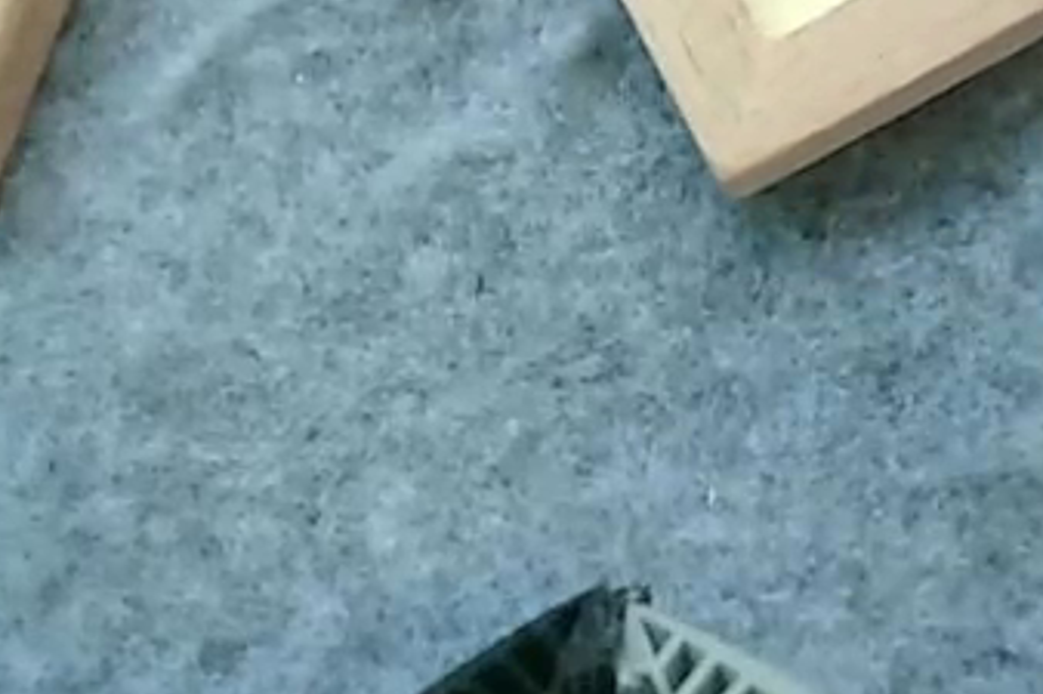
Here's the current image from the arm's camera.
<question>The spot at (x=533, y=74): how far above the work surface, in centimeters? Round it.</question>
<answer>0</answer>
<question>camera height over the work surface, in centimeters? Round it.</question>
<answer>13</answer>
